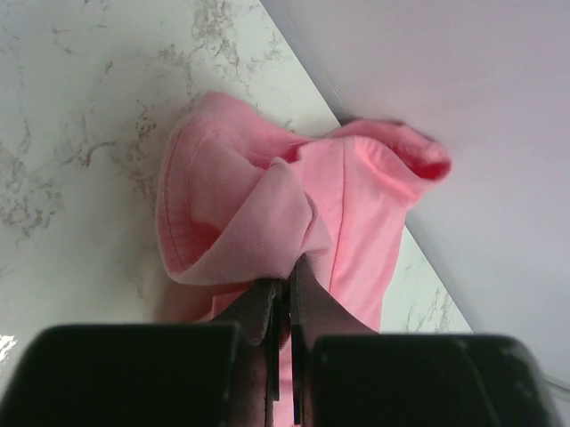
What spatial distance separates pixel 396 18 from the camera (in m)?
0.150

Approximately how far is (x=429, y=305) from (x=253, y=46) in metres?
0.347

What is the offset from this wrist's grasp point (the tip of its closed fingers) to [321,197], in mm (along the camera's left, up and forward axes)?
(-18, 28, 38)

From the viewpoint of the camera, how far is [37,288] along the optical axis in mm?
121

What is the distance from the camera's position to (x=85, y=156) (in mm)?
125

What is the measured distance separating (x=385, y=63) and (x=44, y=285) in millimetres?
177

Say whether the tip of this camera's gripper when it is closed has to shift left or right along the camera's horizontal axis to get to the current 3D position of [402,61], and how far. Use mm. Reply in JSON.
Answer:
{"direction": "right", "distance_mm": 56}

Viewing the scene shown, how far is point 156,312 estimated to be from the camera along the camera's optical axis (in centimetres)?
15.5

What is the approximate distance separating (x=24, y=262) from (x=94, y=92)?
0.209 feet

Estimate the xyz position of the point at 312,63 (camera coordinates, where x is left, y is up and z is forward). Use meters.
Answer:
(-0.012, 0.085, 0.196)

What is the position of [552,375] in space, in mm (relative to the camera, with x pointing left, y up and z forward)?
(-477, -293, 628)

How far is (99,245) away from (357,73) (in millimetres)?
152

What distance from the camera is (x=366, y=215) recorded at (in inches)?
8.07

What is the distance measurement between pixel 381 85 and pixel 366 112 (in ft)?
0.086

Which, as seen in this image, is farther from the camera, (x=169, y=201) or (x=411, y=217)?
(x=411, y=217)

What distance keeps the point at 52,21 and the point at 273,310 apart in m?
0.116

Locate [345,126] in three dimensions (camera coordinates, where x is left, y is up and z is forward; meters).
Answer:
(-0.034, 0.055, 0.217)

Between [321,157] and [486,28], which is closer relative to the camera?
[486,28]

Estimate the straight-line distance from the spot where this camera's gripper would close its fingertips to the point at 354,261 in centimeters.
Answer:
7.2

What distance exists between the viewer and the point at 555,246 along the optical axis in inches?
9.73

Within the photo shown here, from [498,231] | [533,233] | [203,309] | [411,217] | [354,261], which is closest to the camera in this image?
[203,309]

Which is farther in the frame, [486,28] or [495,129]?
[495,129]

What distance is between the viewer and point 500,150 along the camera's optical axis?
0.190 metres

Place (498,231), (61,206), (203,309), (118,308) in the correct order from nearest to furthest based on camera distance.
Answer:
(61,206)
(118,308)
(203,309)
(498,231)

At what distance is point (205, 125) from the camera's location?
0.141 m

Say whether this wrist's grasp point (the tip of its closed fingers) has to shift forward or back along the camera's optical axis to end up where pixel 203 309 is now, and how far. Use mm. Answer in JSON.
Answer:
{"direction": "forward", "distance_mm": 20}

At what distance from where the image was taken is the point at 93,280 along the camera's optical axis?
13.4 cm
